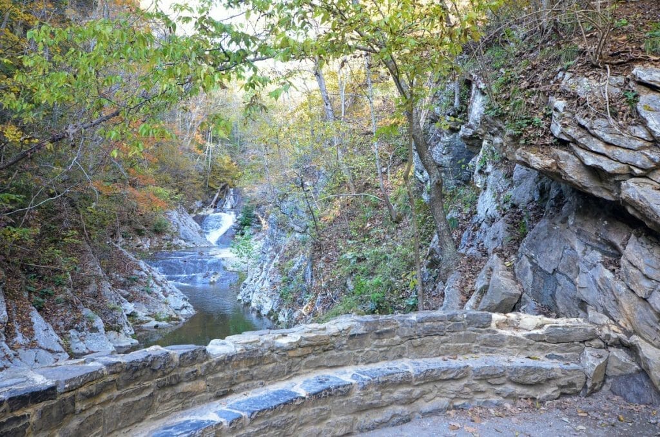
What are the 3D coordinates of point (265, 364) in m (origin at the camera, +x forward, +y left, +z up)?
(3.56, 0.56, -1.26)

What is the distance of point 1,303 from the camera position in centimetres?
717

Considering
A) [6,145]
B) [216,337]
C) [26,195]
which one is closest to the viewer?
[6,145]

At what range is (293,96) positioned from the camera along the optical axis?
16.5m

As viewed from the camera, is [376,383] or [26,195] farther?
[26,195]

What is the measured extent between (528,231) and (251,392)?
15.5ft

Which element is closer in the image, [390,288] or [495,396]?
[495,396]

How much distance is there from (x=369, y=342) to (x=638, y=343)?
2725mm

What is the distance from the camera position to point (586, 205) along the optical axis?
527 cm

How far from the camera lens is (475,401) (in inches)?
164

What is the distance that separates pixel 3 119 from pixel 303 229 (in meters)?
7.32

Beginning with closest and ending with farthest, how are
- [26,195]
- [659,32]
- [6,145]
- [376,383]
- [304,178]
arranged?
[376,383], [659,32], [6,145], [26,195], [304,178]

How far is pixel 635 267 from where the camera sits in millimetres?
4398

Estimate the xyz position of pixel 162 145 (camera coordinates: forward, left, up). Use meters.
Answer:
(22.70, 9.19, 3.98)

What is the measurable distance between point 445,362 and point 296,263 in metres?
8.38

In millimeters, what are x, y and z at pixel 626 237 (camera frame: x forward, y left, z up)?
(4664, -3343, -215)

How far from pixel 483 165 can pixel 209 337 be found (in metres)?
7.69

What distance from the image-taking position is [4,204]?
295 inches

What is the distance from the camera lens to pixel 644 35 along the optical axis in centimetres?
521

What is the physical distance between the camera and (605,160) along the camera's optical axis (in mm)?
4504

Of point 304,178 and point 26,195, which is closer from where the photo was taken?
point 26,195

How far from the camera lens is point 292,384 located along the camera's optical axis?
360 cm

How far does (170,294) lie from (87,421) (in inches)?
426
